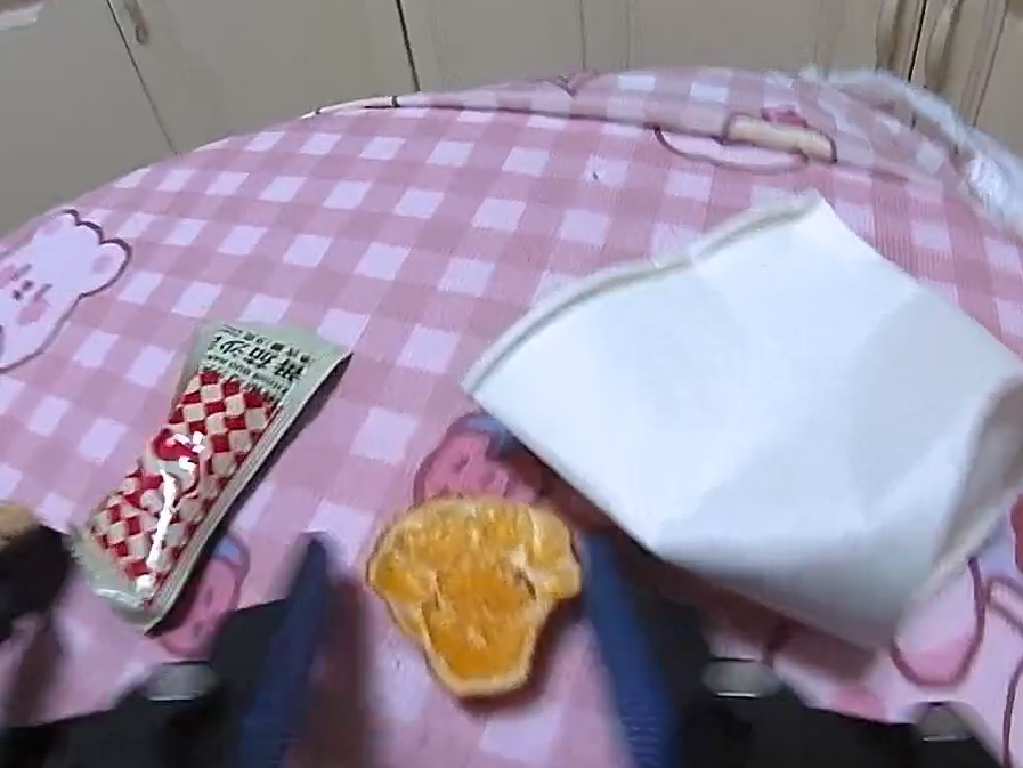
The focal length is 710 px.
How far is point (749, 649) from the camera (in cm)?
11.0
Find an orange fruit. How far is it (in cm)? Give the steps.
Position in the image: (469, 576)
Endpoints: (411, 638), (563, 522)
Apparent size = √((563 − 411)² + (638 − 522)²) = 191 px
True size ≈ 3.4 cm
Distance from the camera = focal length × true size / apparent size = 710 × 3.4 / 191 = 12.6 cm
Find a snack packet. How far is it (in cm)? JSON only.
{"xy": [248, 381], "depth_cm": 15.2}
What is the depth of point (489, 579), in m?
0.119
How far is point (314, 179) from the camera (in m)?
0.212
